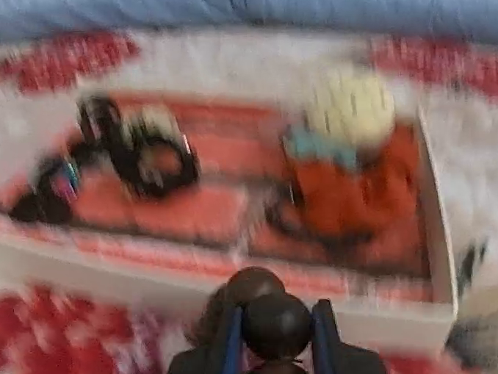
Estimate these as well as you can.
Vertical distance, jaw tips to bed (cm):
8.2
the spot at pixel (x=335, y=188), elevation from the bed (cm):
3.8
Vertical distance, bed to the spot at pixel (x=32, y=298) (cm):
0.0
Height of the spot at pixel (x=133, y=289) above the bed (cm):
1.7
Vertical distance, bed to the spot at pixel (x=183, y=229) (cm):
0.0
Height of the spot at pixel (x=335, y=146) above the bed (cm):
5.0
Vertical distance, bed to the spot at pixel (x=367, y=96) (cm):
8.0
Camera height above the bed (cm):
18.6
